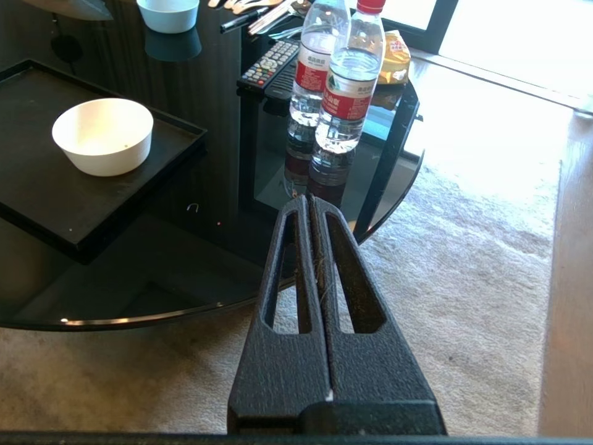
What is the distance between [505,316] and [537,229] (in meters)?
0.36

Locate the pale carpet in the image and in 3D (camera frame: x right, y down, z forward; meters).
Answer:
(436,259), at (0.364, 0.098, 1.060)

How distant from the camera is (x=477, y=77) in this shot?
69.10 inches

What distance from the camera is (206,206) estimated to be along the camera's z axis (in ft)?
1.59

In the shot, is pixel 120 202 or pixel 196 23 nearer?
pixel 120 202

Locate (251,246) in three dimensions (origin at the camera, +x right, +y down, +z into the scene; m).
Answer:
(-0.051, 0.027, 0.448)

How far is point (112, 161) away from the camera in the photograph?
18.57 inches

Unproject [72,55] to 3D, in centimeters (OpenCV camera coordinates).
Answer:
(-40.0, -29.7, 68.9)

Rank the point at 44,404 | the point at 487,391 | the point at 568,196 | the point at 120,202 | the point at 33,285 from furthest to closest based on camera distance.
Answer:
the point at 568,196 → the point at 487,391 → the point at 44,404 → the point at 120,202 → the point at 33,285

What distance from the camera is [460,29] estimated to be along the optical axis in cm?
182.2

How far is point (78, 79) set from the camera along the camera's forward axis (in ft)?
2.01

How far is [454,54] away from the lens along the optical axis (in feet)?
6.13

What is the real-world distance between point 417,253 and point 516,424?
0.43 metres

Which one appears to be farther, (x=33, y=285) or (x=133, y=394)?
(x=133, y=394)

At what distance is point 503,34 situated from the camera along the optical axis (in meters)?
1.78

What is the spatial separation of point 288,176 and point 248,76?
0.806 feet

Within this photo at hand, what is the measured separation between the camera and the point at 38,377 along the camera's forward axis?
737 mm

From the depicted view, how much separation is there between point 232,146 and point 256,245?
0.19 meters
